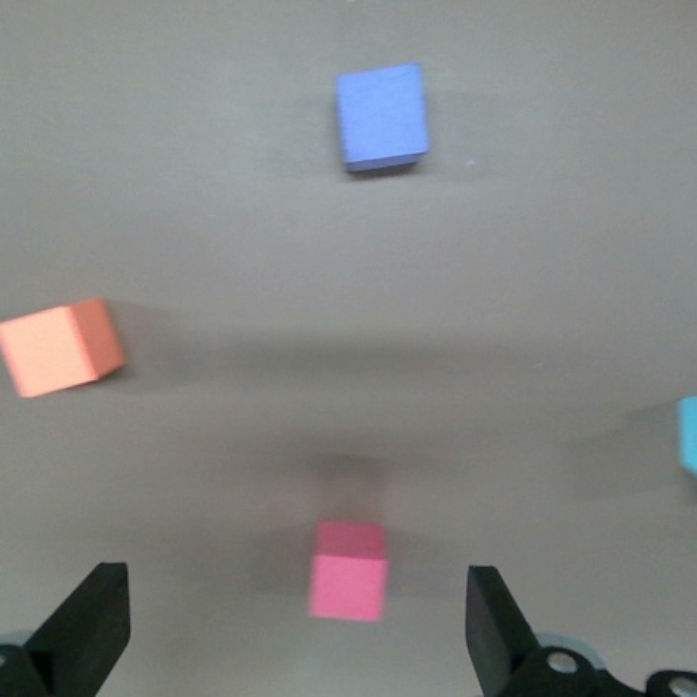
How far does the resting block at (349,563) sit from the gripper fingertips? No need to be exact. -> 33 cm
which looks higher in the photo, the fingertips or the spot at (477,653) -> The fingertips
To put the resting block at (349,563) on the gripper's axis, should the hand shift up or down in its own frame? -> Down
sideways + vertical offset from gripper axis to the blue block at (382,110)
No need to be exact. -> Right by 4 cm, then up by 21 cm
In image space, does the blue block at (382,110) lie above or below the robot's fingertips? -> Above
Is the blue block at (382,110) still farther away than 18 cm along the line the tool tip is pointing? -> Yes
